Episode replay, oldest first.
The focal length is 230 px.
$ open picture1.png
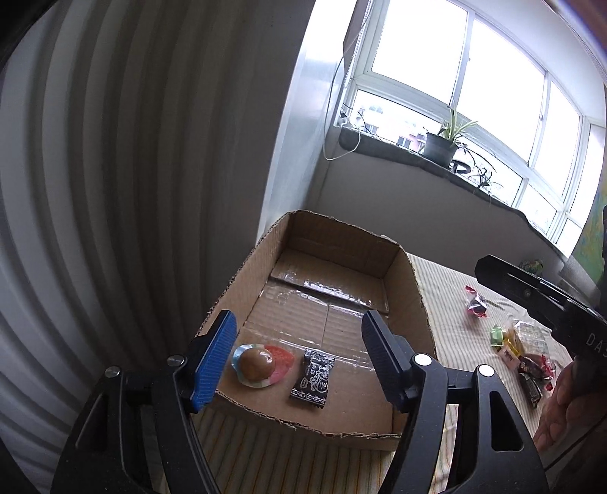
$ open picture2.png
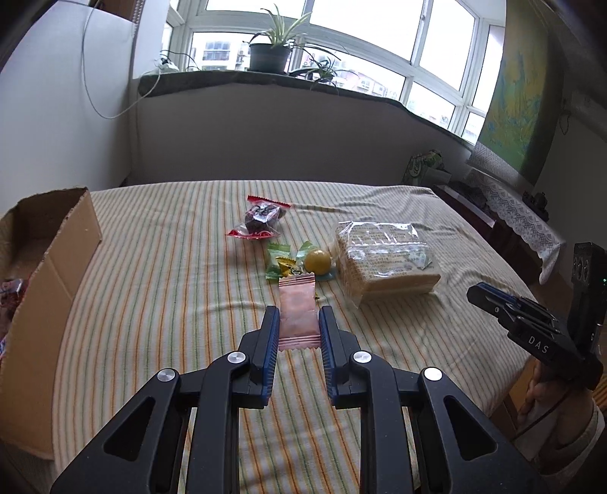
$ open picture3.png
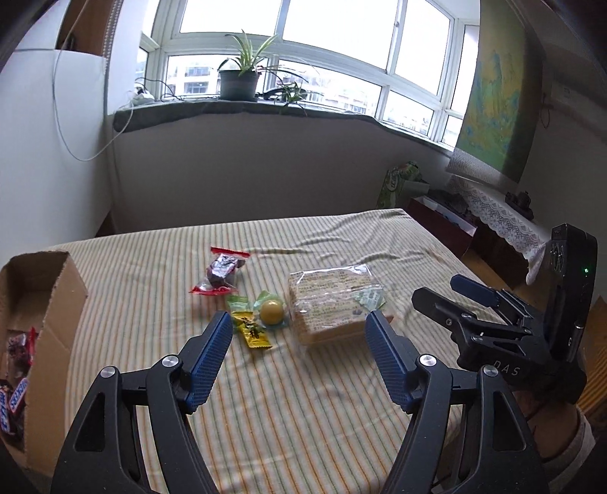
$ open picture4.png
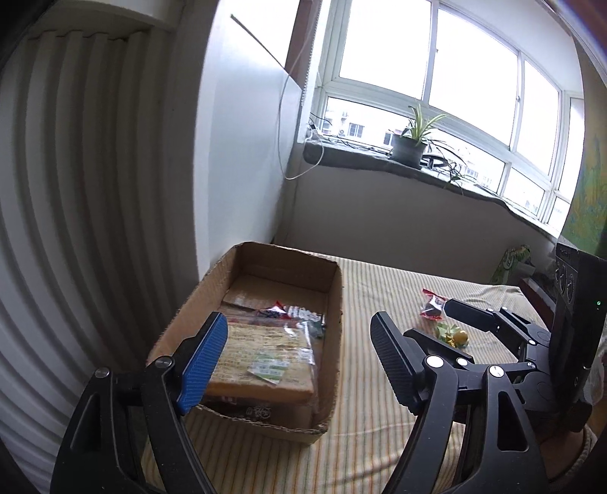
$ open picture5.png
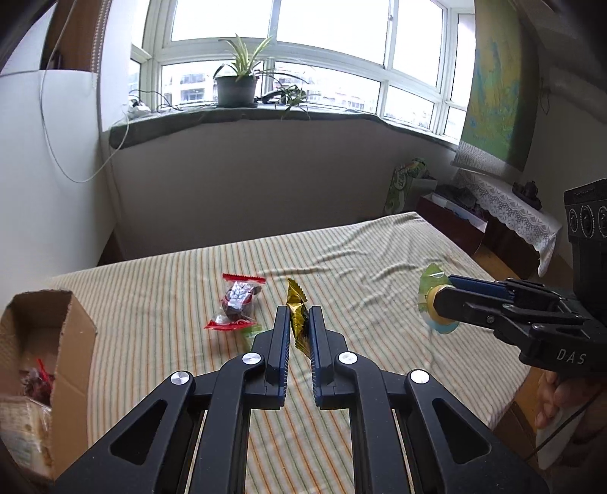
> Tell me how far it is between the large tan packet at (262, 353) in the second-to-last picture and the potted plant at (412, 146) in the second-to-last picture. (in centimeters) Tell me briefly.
roughly 87.8 centimeters
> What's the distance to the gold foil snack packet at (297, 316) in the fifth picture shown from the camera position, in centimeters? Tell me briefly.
Around 10.8 centimeters.
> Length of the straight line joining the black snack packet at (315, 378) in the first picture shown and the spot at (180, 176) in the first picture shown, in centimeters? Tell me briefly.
~21.1 centimeters
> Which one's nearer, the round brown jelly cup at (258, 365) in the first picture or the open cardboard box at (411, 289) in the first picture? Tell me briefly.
The round brown jelly cup is nearer the lens.
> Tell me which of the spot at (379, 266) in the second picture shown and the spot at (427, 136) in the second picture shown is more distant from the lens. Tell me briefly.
The farther one is the spot at (427, 136) in the second picture shown.
